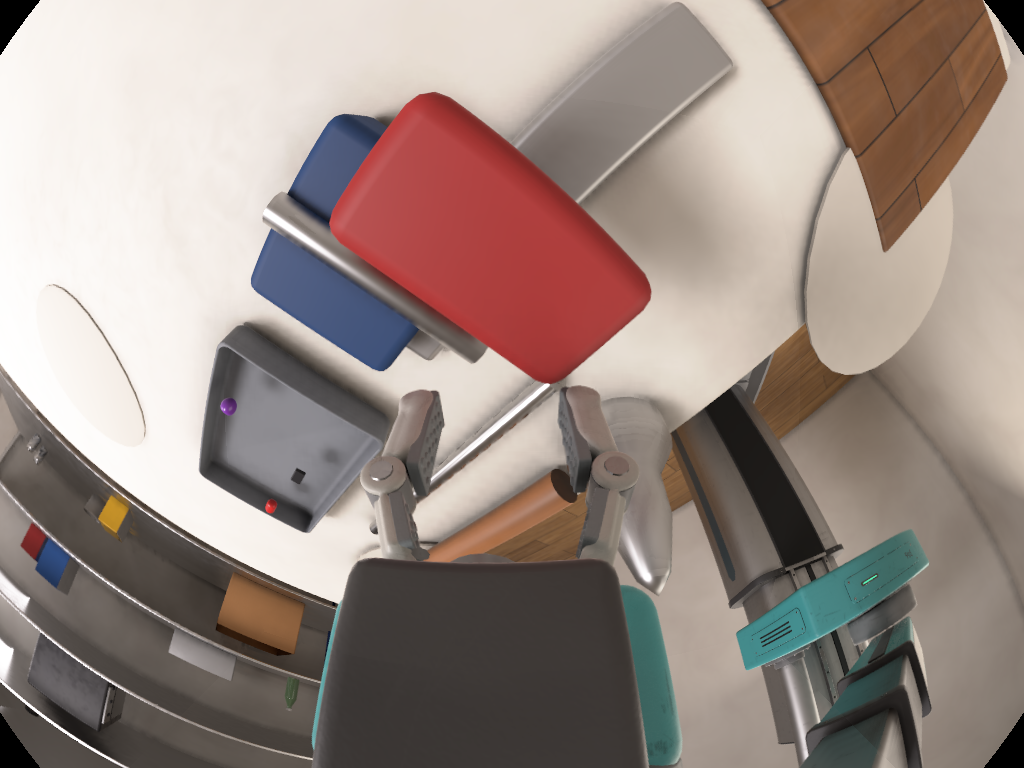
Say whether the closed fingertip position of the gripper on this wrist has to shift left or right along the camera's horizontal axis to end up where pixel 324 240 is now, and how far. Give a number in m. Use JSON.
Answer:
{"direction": "left", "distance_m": 0.081}

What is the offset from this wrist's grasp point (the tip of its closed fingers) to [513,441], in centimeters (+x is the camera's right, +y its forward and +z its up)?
(0.5, 18.6, -3.5)

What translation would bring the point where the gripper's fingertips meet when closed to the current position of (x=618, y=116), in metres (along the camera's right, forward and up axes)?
(0.058, 0.026, 0.148)

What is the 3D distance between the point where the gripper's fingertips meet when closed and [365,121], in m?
0.149

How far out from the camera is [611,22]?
12.1 cm

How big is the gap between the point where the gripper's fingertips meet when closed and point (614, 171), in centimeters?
15.7

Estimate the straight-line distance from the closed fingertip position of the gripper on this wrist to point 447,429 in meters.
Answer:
0.184

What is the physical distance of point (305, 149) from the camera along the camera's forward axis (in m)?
0.158

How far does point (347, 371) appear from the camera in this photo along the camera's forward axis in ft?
0.840

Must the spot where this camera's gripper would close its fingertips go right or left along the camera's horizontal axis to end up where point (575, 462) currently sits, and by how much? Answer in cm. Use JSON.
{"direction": "right", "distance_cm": 2.1}

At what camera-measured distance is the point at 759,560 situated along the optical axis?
0.596 meters

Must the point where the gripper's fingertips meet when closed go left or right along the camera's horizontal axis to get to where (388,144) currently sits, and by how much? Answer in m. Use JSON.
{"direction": "left", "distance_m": 0.026}

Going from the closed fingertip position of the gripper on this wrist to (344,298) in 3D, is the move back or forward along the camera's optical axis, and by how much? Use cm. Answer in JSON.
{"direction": "forward", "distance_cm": 5.1}

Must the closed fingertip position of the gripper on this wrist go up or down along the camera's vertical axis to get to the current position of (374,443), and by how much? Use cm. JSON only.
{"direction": "down", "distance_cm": 3.6}

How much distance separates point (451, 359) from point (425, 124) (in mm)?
191

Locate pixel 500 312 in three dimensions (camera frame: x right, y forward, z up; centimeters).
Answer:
(-0.3, 10.0, 2.0)

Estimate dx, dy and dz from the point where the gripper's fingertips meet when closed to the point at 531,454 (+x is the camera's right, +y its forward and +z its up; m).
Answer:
(0.021, 0.197, -0.049)

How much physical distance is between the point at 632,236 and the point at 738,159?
9.0 cm

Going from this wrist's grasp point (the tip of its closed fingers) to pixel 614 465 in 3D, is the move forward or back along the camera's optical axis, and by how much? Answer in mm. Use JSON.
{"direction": "back", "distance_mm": 28}

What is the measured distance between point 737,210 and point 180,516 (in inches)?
33.10
